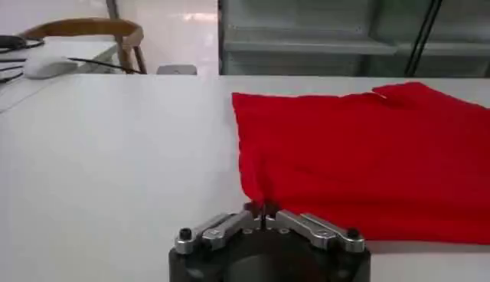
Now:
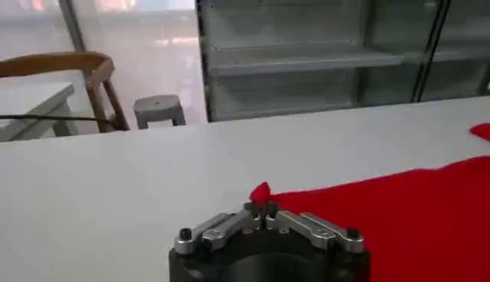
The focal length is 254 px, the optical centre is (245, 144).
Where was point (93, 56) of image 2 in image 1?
[126, 24]
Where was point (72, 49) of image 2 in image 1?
[108, 17]
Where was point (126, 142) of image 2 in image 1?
[162, 80]
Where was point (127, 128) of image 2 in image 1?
hidden
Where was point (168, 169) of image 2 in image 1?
[187, 95]
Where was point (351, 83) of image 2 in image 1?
[353, 70]
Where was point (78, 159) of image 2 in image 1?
[133, 85]
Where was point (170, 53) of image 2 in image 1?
[192, 27]
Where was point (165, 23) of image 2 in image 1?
[191, 0]
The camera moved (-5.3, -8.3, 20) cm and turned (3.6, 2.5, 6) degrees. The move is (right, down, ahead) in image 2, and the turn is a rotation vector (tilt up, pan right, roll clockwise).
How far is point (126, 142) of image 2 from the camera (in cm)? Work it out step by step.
Match in image 1: (162, 80)
Lens distortion: small
Without the rotation = (162, 80) rotated by (-3.6, -2.5, -6) degrees = (145, 105)
Parallax in y = 105 - 142 = -37 px
Pixels from centre = 105 - 144 = -39 px
Depth = (focal length * move down - pixels from centre * move ahead) / parallax = (254 * (-8.3) - (-39) * 20) / (-37) = (-2108.2 - (-780)) / (-37) = -1328.2 / (-37) = 35.9 cm
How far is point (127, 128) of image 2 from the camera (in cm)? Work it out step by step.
Match in image 1: hidden, so can't triangulate
Depth ~ 137.7 cm
